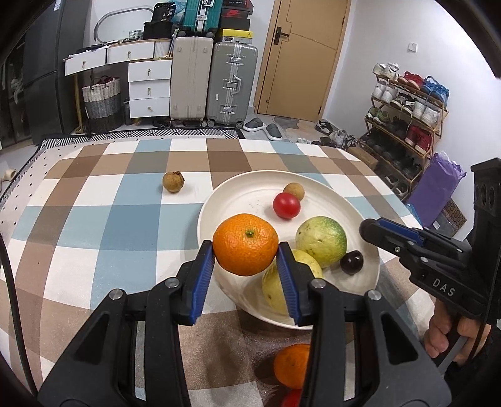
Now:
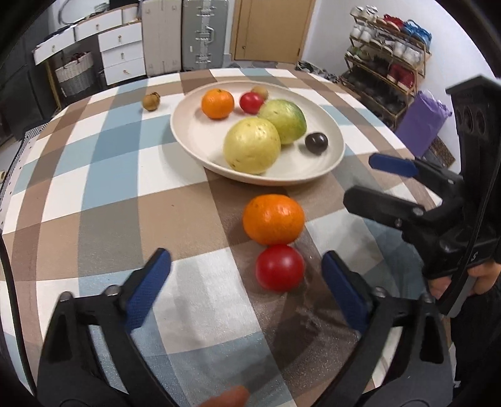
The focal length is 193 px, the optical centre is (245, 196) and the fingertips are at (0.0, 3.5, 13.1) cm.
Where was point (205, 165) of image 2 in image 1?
[236, 302]
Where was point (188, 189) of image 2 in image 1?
[214, 318]
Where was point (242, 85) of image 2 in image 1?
[275, 176]
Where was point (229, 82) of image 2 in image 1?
[262, 171]
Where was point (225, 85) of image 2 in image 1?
[261, 178]
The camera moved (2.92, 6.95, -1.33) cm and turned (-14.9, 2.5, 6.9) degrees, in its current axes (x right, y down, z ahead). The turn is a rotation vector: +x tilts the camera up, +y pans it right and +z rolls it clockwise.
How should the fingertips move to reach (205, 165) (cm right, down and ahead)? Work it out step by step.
In image 1: (236, 302)
Lens distortion: too large to triangulate
Depth ≈ 15.3 cm
Right of the camera = (x - centre x) × depth / focal length = (205 - 245) × 15.3 / 193 = -3.2 cm
Down from the camera = (y - centre y) × depth / focal length = (165 - 196) × 15.3 / 193 = -2.5 cm
Offset = (right, down, depth) - fingertips = (-3.2, -2.5, 15.3) - (0.0, 3.5, 13.1) = (-3.2, -6.0, 2.2) cm
Between the fingers? no
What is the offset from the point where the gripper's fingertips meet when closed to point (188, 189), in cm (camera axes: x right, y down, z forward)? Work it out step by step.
In image 1: (214, 318)
Lens distortion: too large to triangulate
Depth ≈ 16.4 cm
Right of the camera = (x - centre x) × depth / focal length = (188 - 245) × 16.4 / 193 = -4.8 cm
Down from the camera = (y - centre y) × depth / focal length = (189 - 196) × 16.4 / 193 = -0.6 cm
Offset = (right, down, depth) - fingertips = (-4.8, -0.6, 16.4) - (0.0, 3.5, 13.1) = (-4.8, -4.1, 3.3) cm
Between the fingers? no
